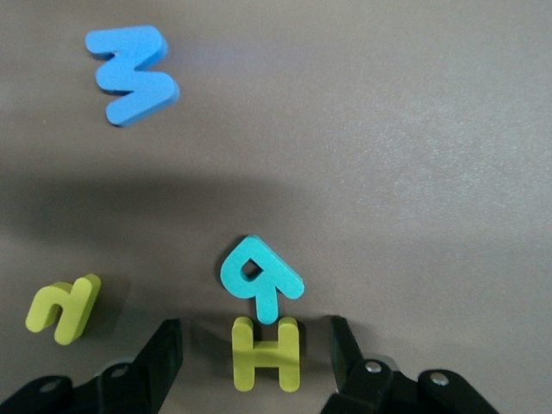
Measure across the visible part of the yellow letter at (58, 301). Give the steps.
Actual size ~ 2.4 cm
Endpoints: (36, 293), (89, 314)
Size in the image = sqrt((89 - 36)**2 + (314 - 293)**2) = 57 px
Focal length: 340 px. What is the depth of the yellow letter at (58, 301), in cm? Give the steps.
Depth = focal length * actual size / size in the image = 340 * 2.4 / 57 = 14.3 cm
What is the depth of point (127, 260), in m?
0.152
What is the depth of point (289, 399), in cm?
15.3
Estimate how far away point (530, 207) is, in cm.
14.0
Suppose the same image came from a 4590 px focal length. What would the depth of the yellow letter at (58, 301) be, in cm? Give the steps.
Depth = focal length * actual size / size in the image = 4590 * 2.4 / 57 = 193.3 cm
